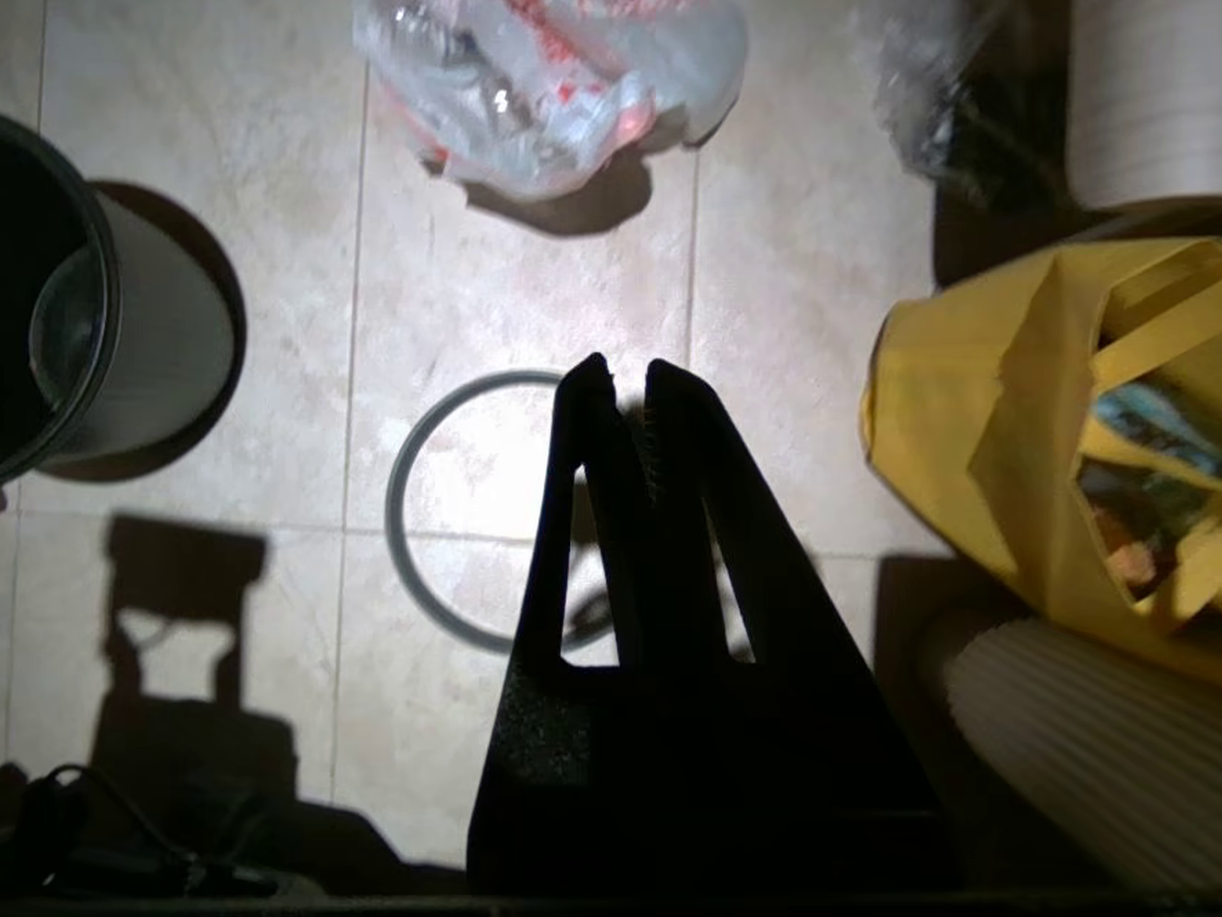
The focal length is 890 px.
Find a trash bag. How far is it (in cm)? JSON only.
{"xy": [558, 51], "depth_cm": 61.3}
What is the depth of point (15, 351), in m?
0.805
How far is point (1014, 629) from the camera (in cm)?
67.9
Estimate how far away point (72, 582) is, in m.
0.818
